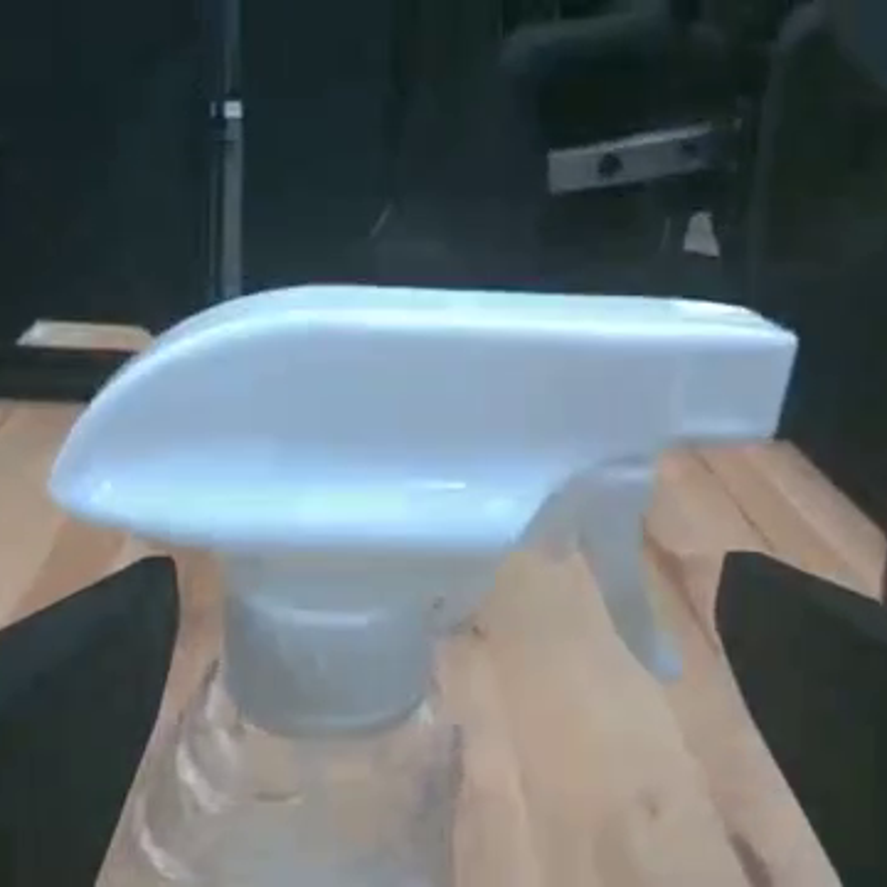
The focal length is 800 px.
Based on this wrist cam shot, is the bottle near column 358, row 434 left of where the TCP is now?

Yes

